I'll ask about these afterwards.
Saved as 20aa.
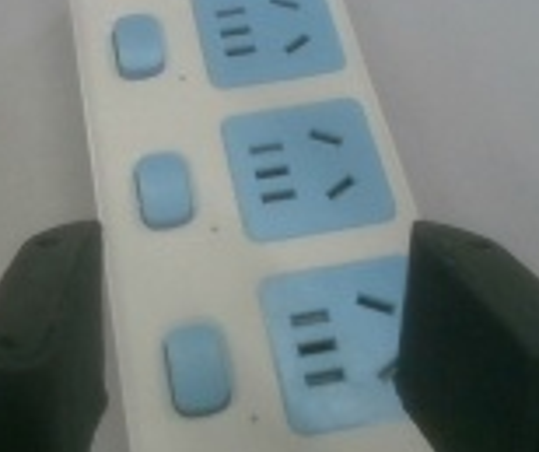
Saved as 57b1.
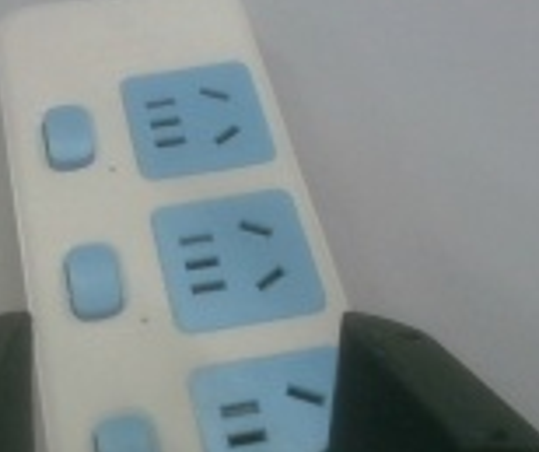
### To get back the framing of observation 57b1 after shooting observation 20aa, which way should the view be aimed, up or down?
up

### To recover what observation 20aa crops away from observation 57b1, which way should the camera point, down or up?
up

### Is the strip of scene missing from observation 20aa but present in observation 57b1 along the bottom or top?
top

